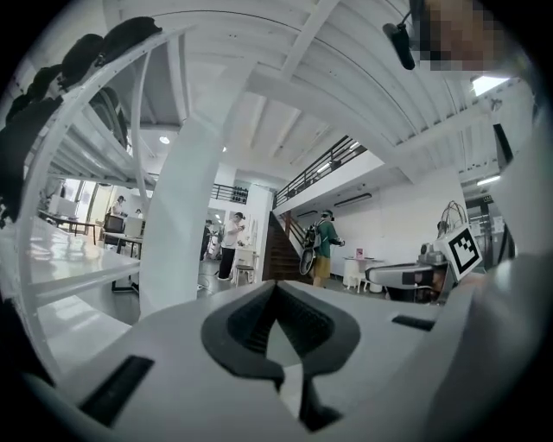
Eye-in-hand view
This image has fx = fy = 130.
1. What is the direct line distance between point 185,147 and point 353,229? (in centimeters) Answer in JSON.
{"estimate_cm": 425.2}
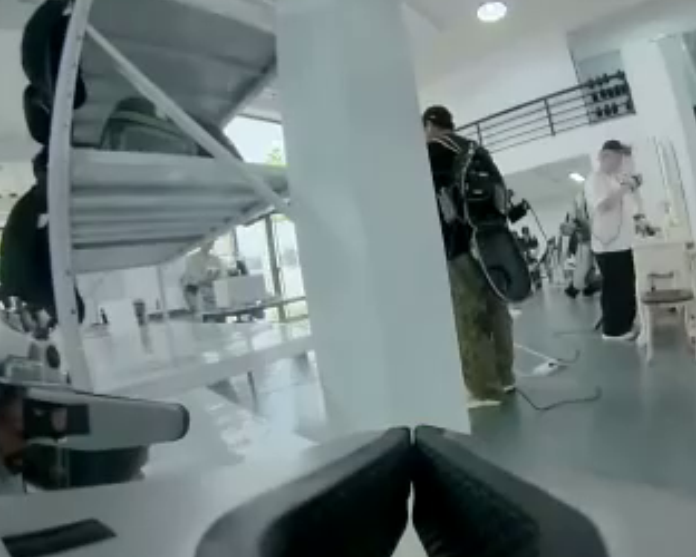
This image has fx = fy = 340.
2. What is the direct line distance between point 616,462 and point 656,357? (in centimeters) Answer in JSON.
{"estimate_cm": 127.8}
